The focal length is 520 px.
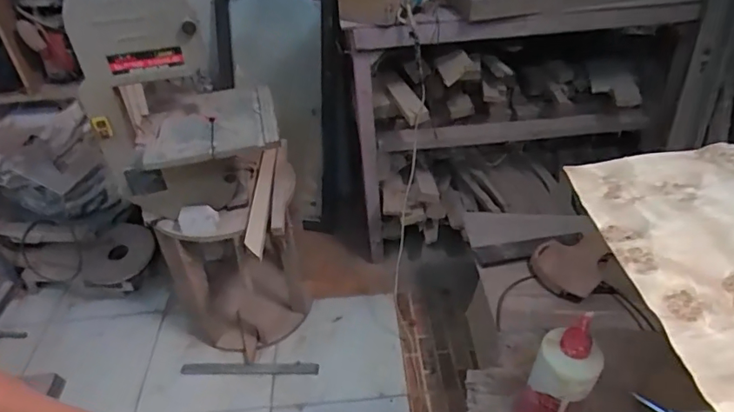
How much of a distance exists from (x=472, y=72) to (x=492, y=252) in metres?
0.496

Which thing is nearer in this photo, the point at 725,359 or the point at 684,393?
the point at 725,359

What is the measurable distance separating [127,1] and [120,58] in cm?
11.7

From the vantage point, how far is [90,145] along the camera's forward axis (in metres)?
1.635

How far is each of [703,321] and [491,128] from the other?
1.202 metres

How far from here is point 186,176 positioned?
1.267m

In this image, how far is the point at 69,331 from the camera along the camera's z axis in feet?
5.651

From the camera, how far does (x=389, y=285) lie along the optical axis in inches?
72.24

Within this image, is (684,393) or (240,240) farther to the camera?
(240,240)

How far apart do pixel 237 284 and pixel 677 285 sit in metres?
1.440

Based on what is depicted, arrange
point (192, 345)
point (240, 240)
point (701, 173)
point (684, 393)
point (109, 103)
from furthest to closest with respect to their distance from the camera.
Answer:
point (192, 345)
point (240, 240)
point (109, 103)
point (684, 393)
point (701, 173)

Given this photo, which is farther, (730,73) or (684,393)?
(730,73)

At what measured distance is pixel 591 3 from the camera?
135.2cm

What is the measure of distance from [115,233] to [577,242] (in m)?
1.504

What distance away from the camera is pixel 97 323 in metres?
1.734

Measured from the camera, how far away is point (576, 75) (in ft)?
5.387

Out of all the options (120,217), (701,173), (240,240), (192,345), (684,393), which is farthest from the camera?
(120,217)

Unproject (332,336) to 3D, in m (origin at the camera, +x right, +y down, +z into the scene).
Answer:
(-0.108, 0.413, 1.641)

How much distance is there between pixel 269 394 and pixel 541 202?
107.8 centimetres

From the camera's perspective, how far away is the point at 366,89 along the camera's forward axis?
4.381 ft

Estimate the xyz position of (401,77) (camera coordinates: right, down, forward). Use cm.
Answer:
(10.1, -37.8, 153.3)

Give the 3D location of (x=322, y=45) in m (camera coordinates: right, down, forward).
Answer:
(-0.144, -0.514, 1.667)

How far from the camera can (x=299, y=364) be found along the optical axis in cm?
157.1
